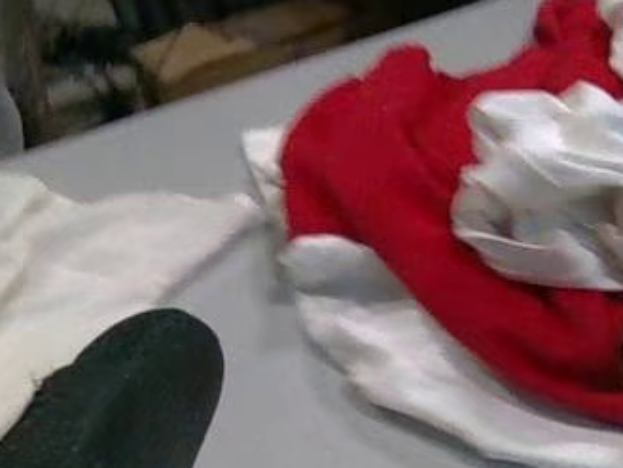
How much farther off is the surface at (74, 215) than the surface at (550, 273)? about 22.4 centimeters
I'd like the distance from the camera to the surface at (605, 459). about 26.0 centimeters
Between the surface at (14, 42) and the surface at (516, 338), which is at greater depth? the surface at (14, 42)
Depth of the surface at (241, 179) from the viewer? about 54.8 centimeters
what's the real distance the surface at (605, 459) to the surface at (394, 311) about 11.6 centimeters
